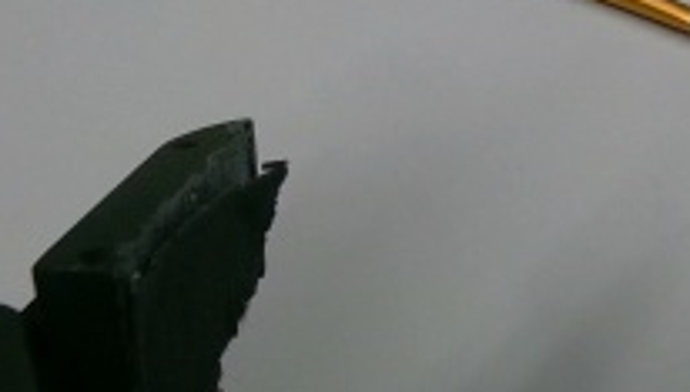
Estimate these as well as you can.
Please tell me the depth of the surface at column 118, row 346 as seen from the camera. about 72 millimeters
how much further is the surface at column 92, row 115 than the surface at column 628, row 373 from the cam about 46 millimeters
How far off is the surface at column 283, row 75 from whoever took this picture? about 200 millimeters
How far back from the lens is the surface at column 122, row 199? about 80 millimeters
